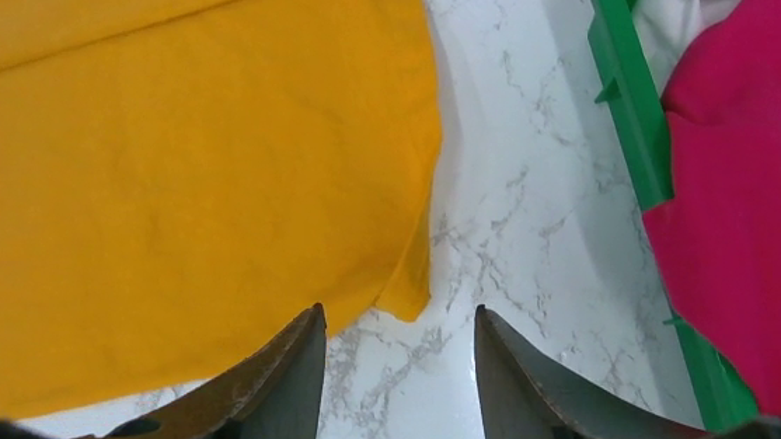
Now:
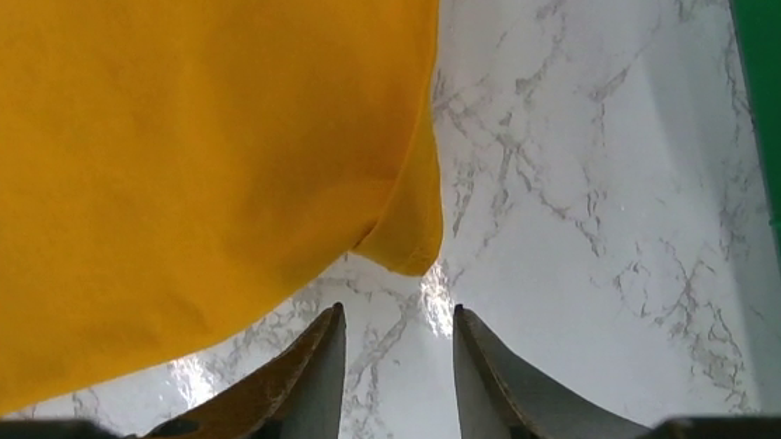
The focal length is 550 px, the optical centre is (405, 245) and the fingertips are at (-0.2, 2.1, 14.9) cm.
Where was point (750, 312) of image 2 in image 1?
[665, 393]
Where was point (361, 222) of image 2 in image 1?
[379, 282]
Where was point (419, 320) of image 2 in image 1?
[420, 366]
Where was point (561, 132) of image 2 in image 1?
[520, 254]
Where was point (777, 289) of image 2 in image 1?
[686, 379]
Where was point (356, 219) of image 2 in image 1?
[376, 280]
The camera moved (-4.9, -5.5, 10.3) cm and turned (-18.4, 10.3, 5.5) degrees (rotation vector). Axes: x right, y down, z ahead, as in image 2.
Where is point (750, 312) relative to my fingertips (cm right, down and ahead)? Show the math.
In image 1: (665, 393)
Lens distortion: small
With the camera's turn undone = (665, 393) rotated by (18.4, -10.3, -5.5) degrees = (551, 191)
Disparity in x = 551 − 750 = -199 px
Pixels from centre = 551 − 405 = 146 px
Depth = (focal length × move right − pixels from centre × move ahead) ÷ disparity = (550 × (-4.9) − 146 × 10.3) ÷ (-199) = (-2695 − 1503.8) ÷ (-199) = -4198.8 ÷ (-199) = 21.1 cm
Right of the camera ≈ 13.4 cm
Down from the camera ≈ 2.6 cm
From the fingertips = (right, down, depth) − fingertips = (13.4, 2.6, 21.1) − (-0.2, 2.1, 14.9) = (13.6, 0.5, 6.2) cm
Between the fingers? no
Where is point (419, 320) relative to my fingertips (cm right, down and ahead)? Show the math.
In image 1: (420, 366)
Lens distortion: small
With the camera's turn undone = (420, 366) rotated by (18.4, -10.3, -5.5) degrees = (323, 190)
Disparity in y = 190 − 320 = -130 px
Pixels from centre = 190 − 245 = -55 px
Depth = (focal length × move down − pixels from centre × move ahead) ÷ disparity = (550 × (-5.5) − (-55) × 10.3) ÷ (-130) = (-3025 − (-566.5)) ÷ (-130) = -2458.5 ÷ (-130) = 18.9 cm
Right of the camera = (x − centre x) × depth ÷ focal length = (419 − 405) × 18.9 ÷ 550 = 0.5 cm
Down from the camera = (y − centre y) × depth ÷ focal length = (320 − 245) × 18.9 ÷ 550 = 2.6 cm
From the fingertips = (right, down, depth) − fingertips = (0.5, 2.6, 18.9) − (-0.2, 2.1, 14.9) = (0.7, 0.5, 4.0) cm
Between the fingers? no
